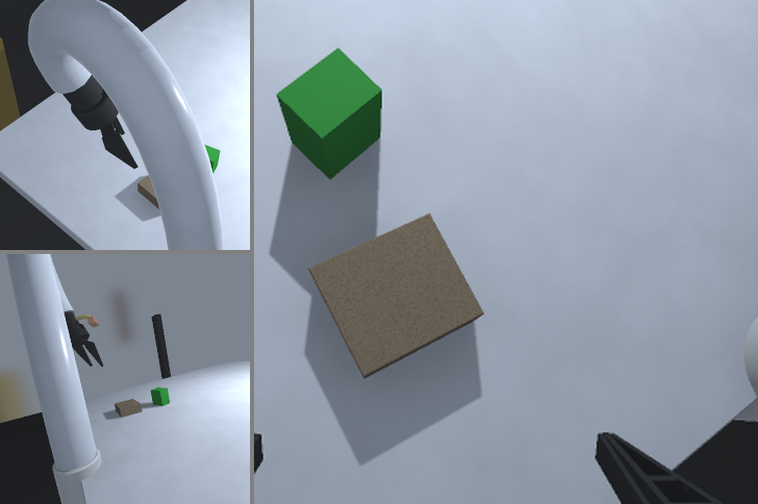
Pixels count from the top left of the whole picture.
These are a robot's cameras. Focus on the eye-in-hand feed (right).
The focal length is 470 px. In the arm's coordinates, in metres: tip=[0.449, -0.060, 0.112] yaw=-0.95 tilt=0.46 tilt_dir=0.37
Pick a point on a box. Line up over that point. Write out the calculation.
Box: pixel (396, 294)
Going straight down, the gripper lands at: (398, 417)
Offset right in the image ≈ -0.005 m
Offset up in the image ≈ 0.072 m
Image right, in the arm's axes = (cos(yaw), sin(yaw)) = (cos(-0.95), sin(-0.95)) = (0.582, -0.813)
Image up, in the arm's axes = (-sin(yaw), cos(yaw)) = (0.813, 0.582)
Move = offset right × image right + offset up × image up = -0.005 × (0.582, -0.813) + 0.072 × (0.813, 0.582) = (0.056, 0.046) m
Goal = tip + move = (0.449, -0.060) + (0.056, 0.046) = (0.505, -0.014) m
Length of the move = √(0.056² + 0.046²) = 0.072 m
Lined up to begin with (within 0.02 m)? 0.072 ≥ 0.02, so no
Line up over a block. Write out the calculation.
Block: pixel (332, 113)
Going straight down, the gripper lands at: (398, 417)
Offset right in the image ≈ -0.046 m
Offset up in the image ≈ 0.174 m
Image right, in the arm's axes = (cos(yaw), sin(yaw)) = (cos(-0.95), sin(-0.95)) = (0.582, -0.813)
Image up, in the arm's axes = (-sin(yaw), cos(yaw)) = (0.813, 0.582)
Move = offset right × image right + offset up × image up = -0.046 × (0.582, -0.813) + 0.174 × (0.813, 0.582) = (0.115, 0.139) m
Goal = tip + move = (0.449, -0.060) + (0.115, 0.139) = (0.564, 0.079) m
Length of the move = √(0.115² + 0.139²) = 0.180 m
Lined up to begin with (within 0.02 m)? 0.180 ≥ 0.02, so no
